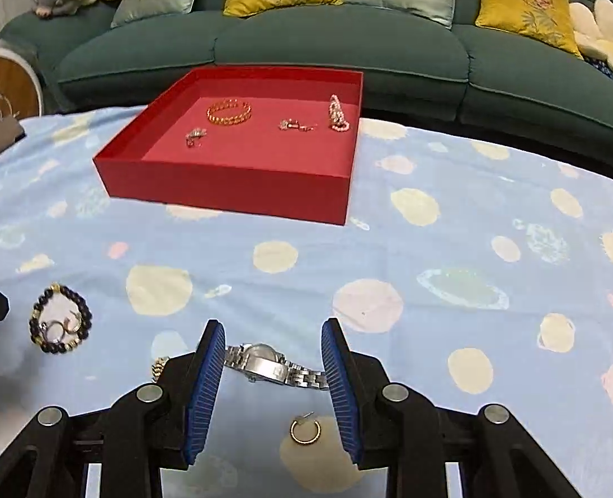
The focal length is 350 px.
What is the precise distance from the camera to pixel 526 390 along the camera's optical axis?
0.18 metres

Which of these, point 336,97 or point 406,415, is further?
point 336,97

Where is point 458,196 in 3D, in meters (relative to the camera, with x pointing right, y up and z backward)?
(0.145, 0.048, -0.301)

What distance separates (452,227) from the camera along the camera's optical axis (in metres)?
0.27

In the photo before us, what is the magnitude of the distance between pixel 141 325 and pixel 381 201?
0.22m

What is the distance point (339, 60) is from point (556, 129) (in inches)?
25.18

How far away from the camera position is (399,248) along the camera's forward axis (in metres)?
0.26

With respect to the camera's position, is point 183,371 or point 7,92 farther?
point 7,92

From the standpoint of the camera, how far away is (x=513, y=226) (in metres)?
0.28

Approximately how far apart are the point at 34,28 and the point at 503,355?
1594 millimetres

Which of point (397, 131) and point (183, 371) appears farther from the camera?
point (397, 131)

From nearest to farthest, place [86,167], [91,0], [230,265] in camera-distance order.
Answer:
[230,265] < [86,167] < [91,0]

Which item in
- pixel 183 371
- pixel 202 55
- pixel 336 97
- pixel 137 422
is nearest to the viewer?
pixel 137 422

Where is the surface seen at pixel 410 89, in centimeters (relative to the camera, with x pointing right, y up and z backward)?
(27.9, 40.6, -79.7)

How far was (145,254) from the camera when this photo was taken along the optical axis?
0.26 metres

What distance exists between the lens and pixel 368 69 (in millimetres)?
772

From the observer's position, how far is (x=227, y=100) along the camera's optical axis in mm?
436

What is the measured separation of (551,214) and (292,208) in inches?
10.35

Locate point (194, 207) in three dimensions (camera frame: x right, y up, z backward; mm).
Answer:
(-99, 36, -292)

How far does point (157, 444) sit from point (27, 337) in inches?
9.00

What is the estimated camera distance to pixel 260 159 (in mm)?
343

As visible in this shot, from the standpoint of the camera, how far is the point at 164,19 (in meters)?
0.97

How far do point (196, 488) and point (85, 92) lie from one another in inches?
51.60
